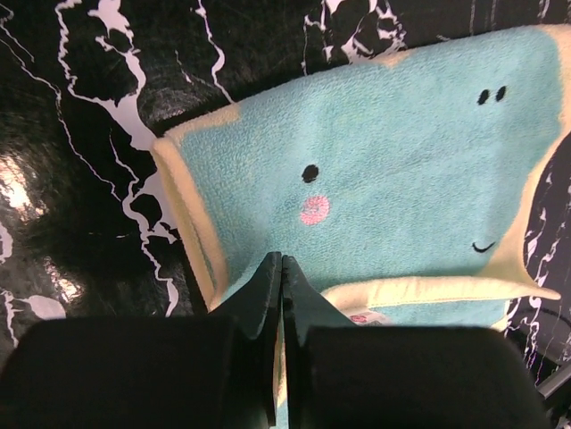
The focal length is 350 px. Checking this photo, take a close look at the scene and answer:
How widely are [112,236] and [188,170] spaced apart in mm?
40

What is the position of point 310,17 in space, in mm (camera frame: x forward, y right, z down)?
(138, 9, -80)

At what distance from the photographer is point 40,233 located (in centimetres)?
11.9

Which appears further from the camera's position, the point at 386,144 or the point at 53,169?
the point at 386,144

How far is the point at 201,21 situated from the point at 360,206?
10.9 centimetres

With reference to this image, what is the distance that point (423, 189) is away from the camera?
0.196 meters

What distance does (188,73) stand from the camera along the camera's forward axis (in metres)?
0.124

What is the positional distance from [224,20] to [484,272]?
0.782ft

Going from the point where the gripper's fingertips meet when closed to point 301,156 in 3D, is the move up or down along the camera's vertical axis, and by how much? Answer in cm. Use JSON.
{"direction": "up", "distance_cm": 4.5}

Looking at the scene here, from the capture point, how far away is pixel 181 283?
152 mm

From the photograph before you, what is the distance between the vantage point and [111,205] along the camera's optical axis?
127 mm

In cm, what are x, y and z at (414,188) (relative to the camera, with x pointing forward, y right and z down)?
(19.2, 7.1, -1.6)

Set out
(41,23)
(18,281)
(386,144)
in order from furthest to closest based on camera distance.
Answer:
(386,144), (18,281), (41,23)

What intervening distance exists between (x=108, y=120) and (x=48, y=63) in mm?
22

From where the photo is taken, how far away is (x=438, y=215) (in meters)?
0.210

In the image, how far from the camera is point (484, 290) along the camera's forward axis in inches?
9.38

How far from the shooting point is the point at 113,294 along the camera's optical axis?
0.457ft

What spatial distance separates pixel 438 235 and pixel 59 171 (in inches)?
7.89

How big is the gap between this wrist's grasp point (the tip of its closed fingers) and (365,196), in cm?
5.9

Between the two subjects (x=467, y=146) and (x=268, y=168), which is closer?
(x=268, y=168)

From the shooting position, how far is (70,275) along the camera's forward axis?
0.129 meters

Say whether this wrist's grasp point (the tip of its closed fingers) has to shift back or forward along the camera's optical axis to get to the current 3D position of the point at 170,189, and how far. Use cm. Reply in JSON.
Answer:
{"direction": "back", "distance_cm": 2.0}

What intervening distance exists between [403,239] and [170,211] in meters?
0.132

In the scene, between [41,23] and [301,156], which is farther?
[301,156]

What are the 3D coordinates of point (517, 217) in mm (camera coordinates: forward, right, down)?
(253, 169, 0)

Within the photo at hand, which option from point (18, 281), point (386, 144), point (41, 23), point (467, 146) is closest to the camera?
point (41, 23)

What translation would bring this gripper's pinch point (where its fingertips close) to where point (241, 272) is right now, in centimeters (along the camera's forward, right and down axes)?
(0.2, -1.8, 0.4)
